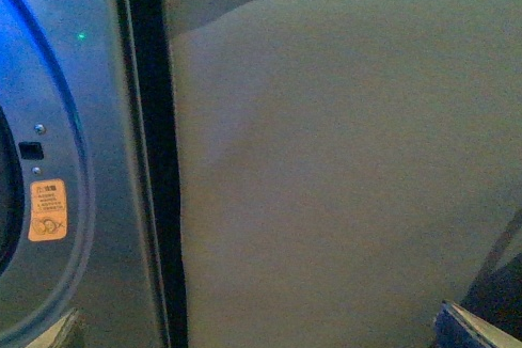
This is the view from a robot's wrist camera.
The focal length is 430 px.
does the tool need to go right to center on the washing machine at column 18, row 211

No

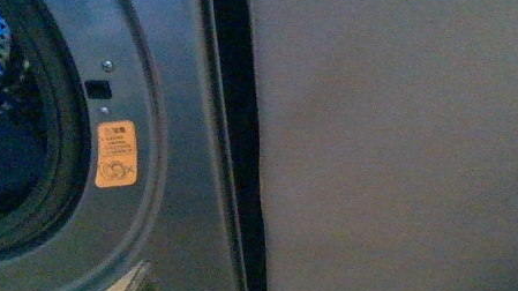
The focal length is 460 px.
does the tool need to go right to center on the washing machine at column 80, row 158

No

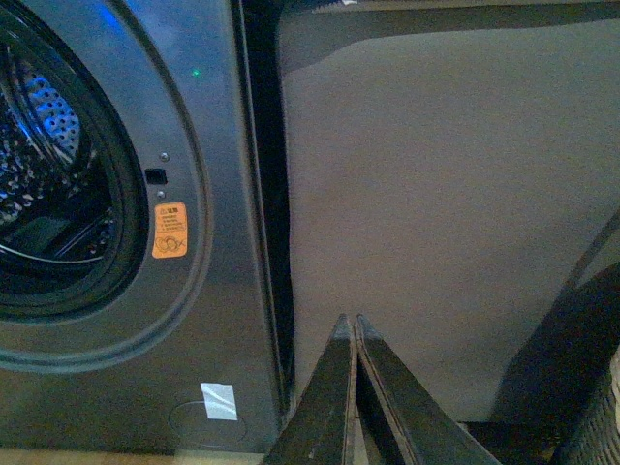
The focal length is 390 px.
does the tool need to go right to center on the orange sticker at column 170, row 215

No

